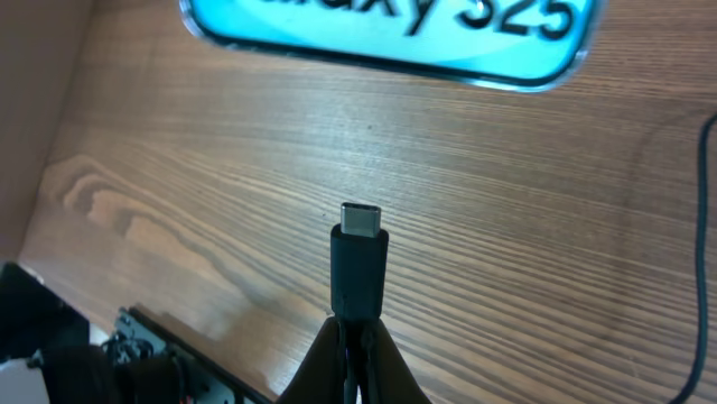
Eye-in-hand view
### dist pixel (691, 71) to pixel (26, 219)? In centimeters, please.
The real-world distance between pixel (691, 71) and pixel (26, 219) is approximately 99.9 centimeters.

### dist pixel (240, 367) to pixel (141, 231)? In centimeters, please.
The real-world distance between pixel (240, 367) and pixel (141, 231) is approximately 26.3 centimeters.

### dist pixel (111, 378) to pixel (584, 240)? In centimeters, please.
The real-world distance between pixel (111, 378) and pixel (584, 240) is approximately 42.1 centimeters.

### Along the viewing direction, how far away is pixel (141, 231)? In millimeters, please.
The z-distance from the camera to pixel (141, 231) is 526 millimeters.

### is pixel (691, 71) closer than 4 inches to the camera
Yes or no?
no

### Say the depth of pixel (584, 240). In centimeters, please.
The estimated depth of pixel (584, 240) from the camera is 26.8 centimeters.

